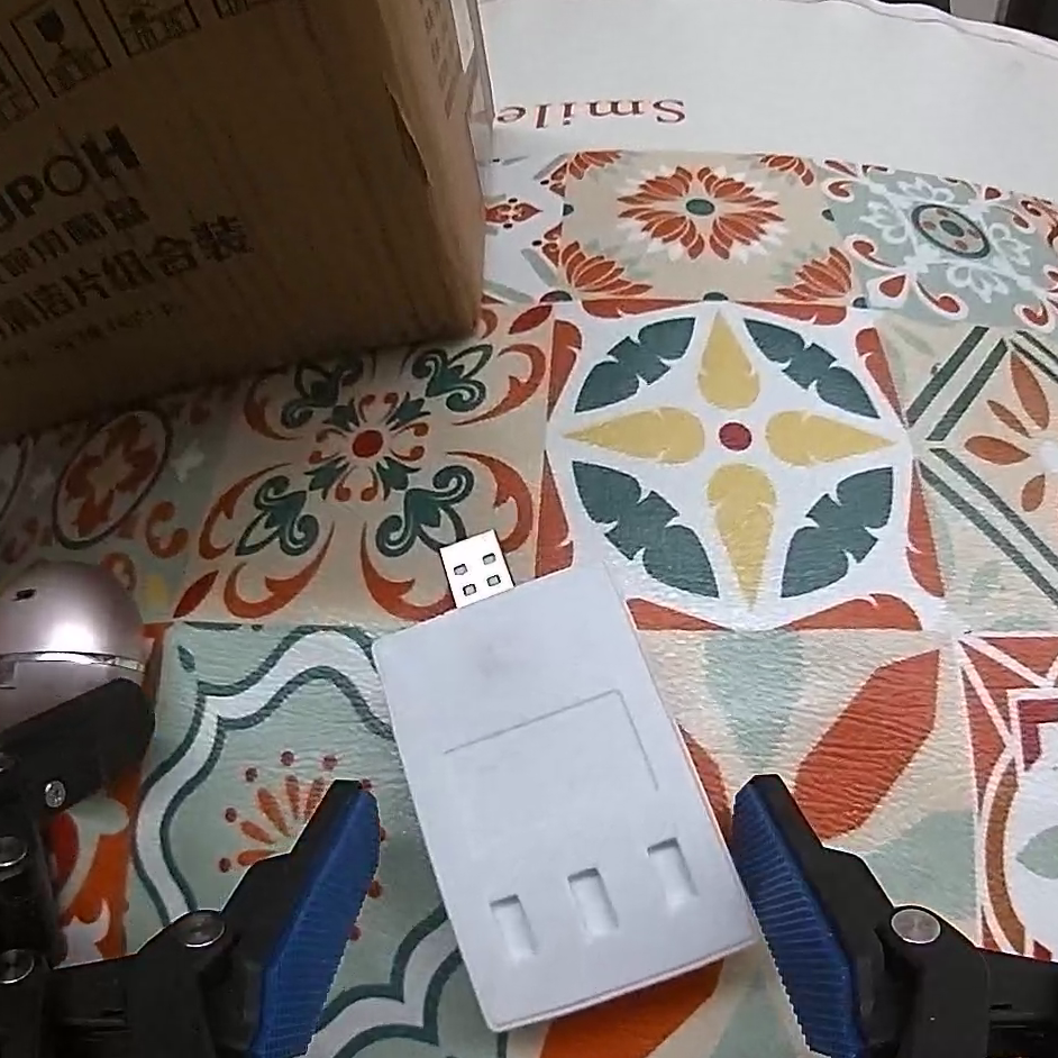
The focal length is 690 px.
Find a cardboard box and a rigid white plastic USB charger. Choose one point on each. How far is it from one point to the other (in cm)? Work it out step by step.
Cardboard box: pixel (178, 139), depth ~ 10.5 cm
Rigid white plastic USB charger: pixel (583, 865), depth ~ 10.8 cm
Offset across the image ~ 16.5 cm
Depth offset = 10.8 - 10.5 = 0.3 cm
Straight-line distance = sqrt(offset across the image**2 + depth offset**2) = sqrt(16.5**2 + 0.3**2) = 16.5 cm
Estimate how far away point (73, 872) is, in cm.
13.2
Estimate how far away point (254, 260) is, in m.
0.142
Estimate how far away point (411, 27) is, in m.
0.102
